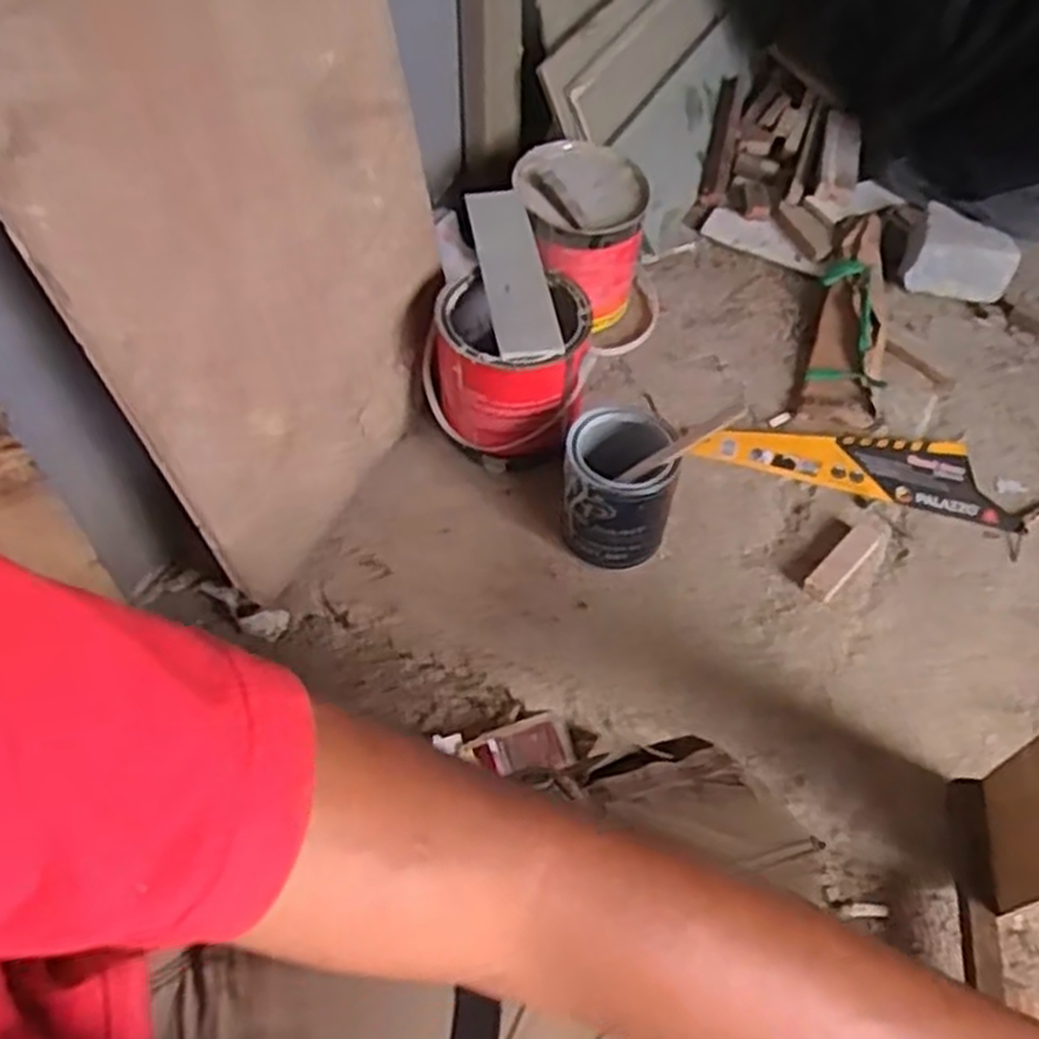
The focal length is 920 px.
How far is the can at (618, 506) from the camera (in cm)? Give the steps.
Opposite edges: (621, 406), (621, 570)
Physical span ≈ 16.1 cm
Span in pixels = 570 - 406 = 164 px
Depth = focal length × physical span / span in pixels = 920 × 16.1 / 164 = 90.3 cm
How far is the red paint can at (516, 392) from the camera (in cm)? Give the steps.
Opposite edges: (479, 272), (480, 457)
Physical span ≈ 19.3 cm
Span in pixels = √((480 - 479)² + (457 - 272)²) = 185 px
Depth = focal length × physical span / span in pixels = 920 × 19.3 / 185 = 96.0 cm
